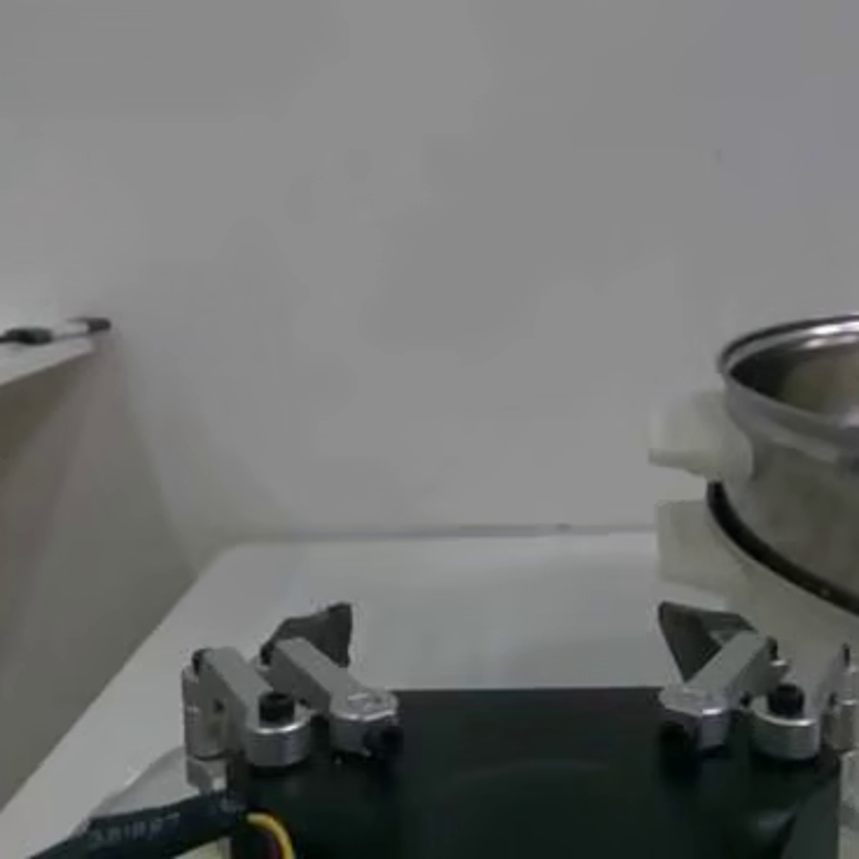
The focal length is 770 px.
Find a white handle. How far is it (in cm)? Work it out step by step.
Pixel: (701, 447)
Edges: (652, 435), (741, 435)
Size in pixels = 741 − 652 = 89 px
Actual size ≈ 4.0 cm
Depth = focal length × actual size / size in pixels = 770 × 4.0 / 89 = 34.6 cm
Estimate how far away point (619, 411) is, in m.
0.674
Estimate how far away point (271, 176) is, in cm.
64.4
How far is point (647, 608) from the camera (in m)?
0.575
